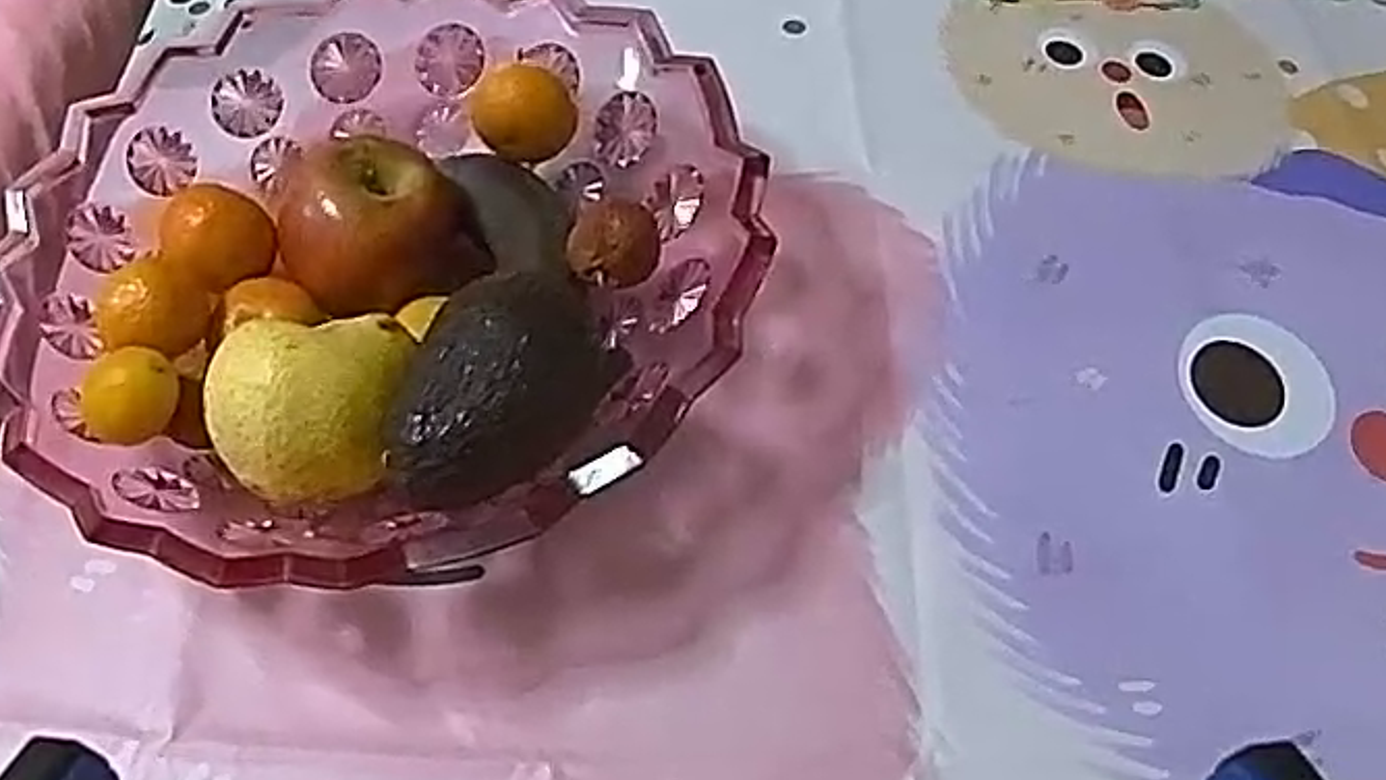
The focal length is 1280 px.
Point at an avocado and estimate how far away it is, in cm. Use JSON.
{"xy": [509, 376], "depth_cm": 37.0}
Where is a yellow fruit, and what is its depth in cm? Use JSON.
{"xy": [301, 403], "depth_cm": 37.6}
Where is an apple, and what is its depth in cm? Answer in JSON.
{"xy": [370, 227], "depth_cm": 43.7}
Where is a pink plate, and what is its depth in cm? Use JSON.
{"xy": [359, 57], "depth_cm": 50.7}
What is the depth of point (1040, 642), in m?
0.40
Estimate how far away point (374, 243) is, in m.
0.44
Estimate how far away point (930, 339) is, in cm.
47.5
